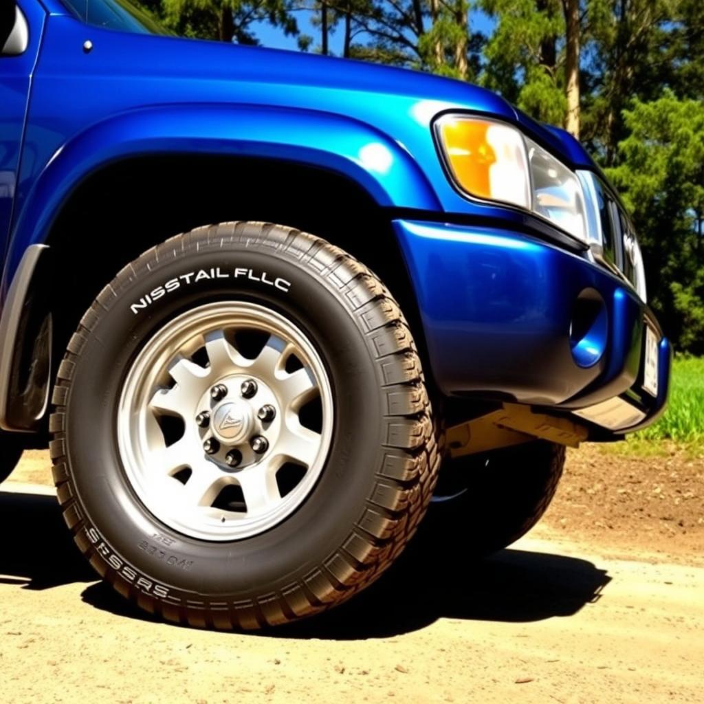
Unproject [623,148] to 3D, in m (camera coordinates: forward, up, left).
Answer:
(27.11, 5.37, -7.16)

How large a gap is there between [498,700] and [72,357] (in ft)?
4.50

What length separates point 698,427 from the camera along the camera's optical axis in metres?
7.96

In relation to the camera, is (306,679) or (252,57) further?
(252,57)

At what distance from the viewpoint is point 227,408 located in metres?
2.62

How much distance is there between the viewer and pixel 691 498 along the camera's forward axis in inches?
228

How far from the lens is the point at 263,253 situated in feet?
8.47

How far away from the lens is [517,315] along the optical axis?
7.92 ft

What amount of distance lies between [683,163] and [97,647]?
26881mm

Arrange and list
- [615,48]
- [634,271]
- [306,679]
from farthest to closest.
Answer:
[615,48]
[634,271]
[306,679]

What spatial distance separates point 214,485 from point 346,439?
0.40 meters

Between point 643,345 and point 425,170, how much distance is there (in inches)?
34.0

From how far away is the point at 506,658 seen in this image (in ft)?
8.05

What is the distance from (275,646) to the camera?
242 centimetres

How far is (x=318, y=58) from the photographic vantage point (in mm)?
2670

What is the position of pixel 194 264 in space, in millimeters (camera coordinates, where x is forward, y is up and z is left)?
(2623, 223, 400)

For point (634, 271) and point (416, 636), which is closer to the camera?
point (416, 636)

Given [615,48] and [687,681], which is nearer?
[687,681]

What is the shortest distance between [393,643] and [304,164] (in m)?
1.20

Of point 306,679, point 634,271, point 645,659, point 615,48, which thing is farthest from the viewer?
point 615,48

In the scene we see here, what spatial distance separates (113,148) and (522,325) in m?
1.14

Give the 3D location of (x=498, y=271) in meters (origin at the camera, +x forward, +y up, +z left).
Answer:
(2.42, 0.19, -0.34)

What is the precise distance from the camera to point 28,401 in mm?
2748
